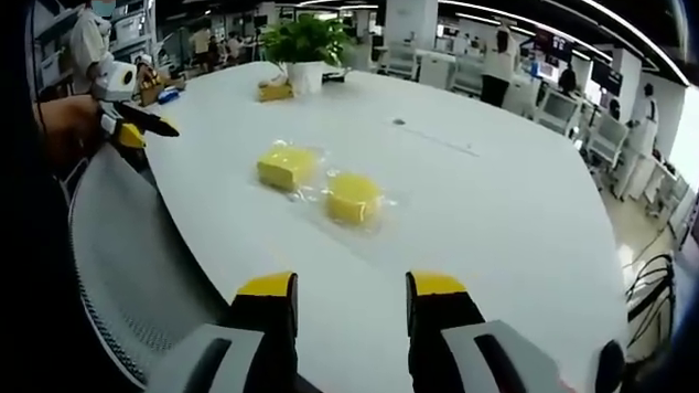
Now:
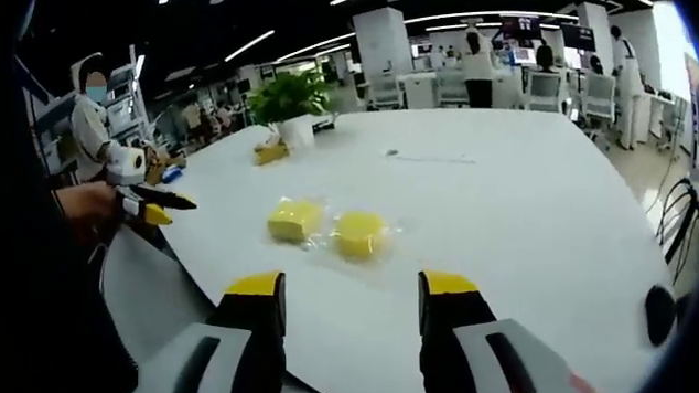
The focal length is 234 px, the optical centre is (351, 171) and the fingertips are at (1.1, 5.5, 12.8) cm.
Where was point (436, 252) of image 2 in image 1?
[424, 234]
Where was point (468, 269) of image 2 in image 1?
[453, 263]
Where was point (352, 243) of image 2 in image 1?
[343, 205]
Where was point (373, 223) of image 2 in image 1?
[368, 190]
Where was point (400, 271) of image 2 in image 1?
[388, 246]
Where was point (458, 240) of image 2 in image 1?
[448, 229]
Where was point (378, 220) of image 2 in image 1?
[373, 186]
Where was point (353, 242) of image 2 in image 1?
[344, 204]
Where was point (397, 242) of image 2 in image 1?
[388, 214]
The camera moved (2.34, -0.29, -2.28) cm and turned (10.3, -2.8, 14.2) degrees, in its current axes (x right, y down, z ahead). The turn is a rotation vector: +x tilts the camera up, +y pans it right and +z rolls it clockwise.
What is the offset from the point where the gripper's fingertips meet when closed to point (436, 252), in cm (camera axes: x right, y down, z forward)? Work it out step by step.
Match in image 1: (424, 234)
Lens distortion: small
Without the rotation = (424, 234) rotated by (-10.3, 2.8, -14.2) degrees = (461, 260)
Parallax in x = 461 − 436 = 25 px
Pixels from centre = 461 − 351 = 110 px
Depth = (focal length × move right − pixels from centre × move ahead) / parallax = (234 × 2.34 − 110 × (-2.28)) / 25 = (547.56 − (-250.8)) / 25 = 798.36 / 25 = 31.9 cm
Right of the camera ≈ 12.7 cm
Down from the camera ≈ 12.1 cm
From the fingertips = (right, down, depth) − fingertips = (12.7, 12.1, 31.9) − (1.1, 5.5, 12.8) = (11.6, 6.6, 19.1) cm
Between the fingers? no
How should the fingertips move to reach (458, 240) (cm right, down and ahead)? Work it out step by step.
Match in image 1: (448, 229)
Lens distortion: significant, but it mostly cancels in the depth
Without the rotation = (448, 229) rotated by (-10.3, 2.8, -14.2) degrees = (485, 248)
Parallax in x = 485 − 458 = 27 px
Pixels from centre = 485 − 351 = 134 px
Depth = (focal length × move right − pixels from centre × move ahead) / parallax = (234 × 2.34 − 134 × (-2.28)) / 27 = (547.56 − (-305.52)) / 27 = 853.08 / 27 = 31.6 cm
Right of the camera ≈ 16.1 cm
Down from the camera ≈ 10.4 cm
From the fingertips = (right, down, depth) − fingertips = (16.1, 10.4, 31.6) − (1.1, 5.5, 12.8) = (15.0, 4.9, 18.8) cm
Between the fingers? no
